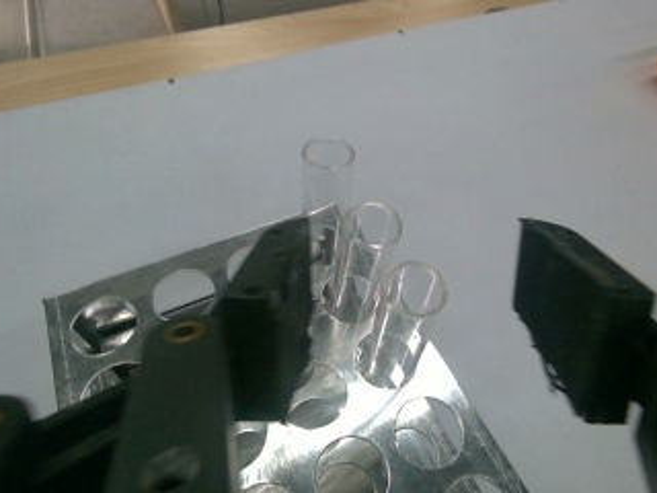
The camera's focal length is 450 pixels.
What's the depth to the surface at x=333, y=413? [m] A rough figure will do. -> 0.12 metres.
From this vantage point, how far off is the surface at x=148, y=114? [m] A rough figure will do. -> 0.31 metres.
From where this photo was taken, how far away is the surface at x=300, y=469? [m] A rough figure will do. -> 0.11 metres.
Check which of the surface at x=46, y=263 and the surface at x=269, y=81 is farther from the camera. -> The surface at x=269, y=81.
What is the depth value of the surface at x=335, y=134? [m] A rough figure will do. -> 0.30 metres.
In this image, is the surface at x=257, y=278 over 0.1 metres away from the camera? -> No.
